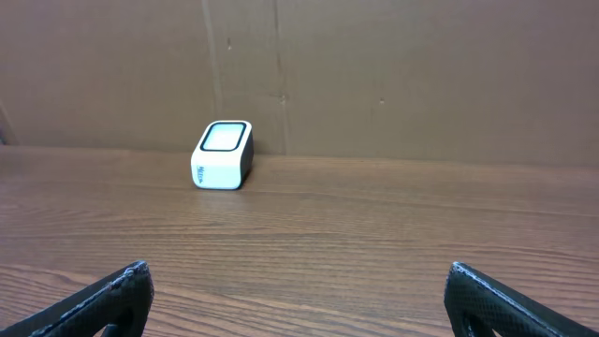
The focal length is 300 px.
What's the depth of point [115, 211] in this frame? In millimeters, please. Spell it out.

Four hundred eighty-seven millimetres.

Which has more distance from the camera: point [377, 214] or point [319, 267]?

Point [377, 214].

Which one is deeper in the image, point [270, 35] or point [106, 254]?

Point [270, 35].

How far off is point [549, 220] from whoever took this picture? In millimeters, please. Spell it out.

Four hundred eleven millimetres.

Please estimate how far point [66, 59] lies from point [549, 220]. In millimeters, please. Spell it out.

Nine hundred sixty-nine millimetres.

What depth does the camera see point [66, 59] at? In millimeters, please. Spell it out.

Six hundred eighty-eight millimetres.

